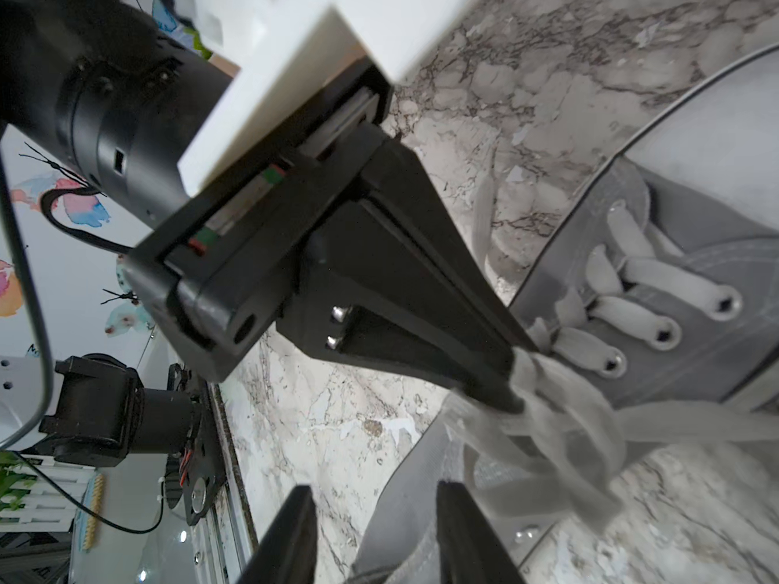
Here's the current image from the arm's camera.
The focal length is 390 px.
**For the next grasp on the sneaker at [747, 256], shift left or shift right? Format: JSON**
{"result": "right"}

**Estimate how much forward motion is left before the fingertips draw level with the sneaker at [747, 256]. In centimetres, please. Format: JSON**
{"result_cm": 3.8}

